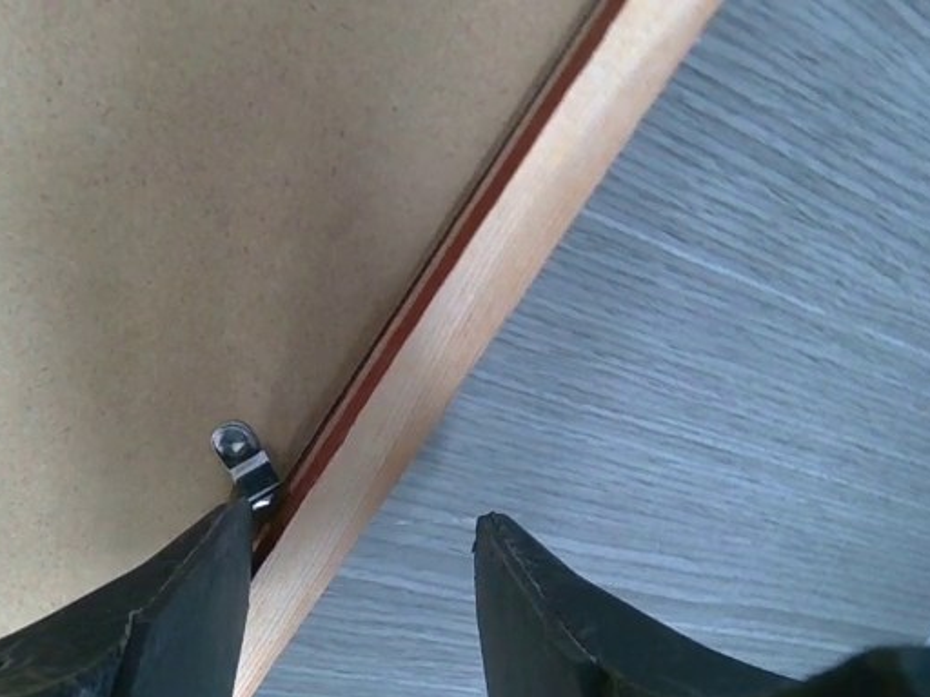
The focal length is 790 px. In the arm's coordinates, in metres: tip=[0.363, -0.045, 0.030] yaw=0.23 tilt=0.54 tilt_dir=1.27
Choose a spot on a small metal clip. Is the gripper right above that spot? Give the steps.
Small metal clip: at (244, 454)
Where the gripper would land: (343, 496)
Gap right in the picture ≈ -0.019 m
Gap up in the picture ≈ 0.010 m
Picture right, in the arm's axes = (cos(yaw), sin(yaw)) = (cos(0.23), sin(0.23)) = (0.974, 0.228)
Picture up, in the arm's axes = (-sin(yaw), cos(yaw)) = (-0.228, 0.974)
Move = gap right * picture right + gap up * picture up = -0.019 * (0.974, 0.228) + 0.010 * (-0.228, 0.974) = (-0.021, 0.005) m
Target = tip + move = (0.363, -0.045) + (-0.021, 0.005) = (0.342, -0.040) m
Length of the move = sqrt((-0.021)^2 + 0.005^2) = 0.022 m
Lined up (within 0.02 m)? 0.022 >= 0.02, so no
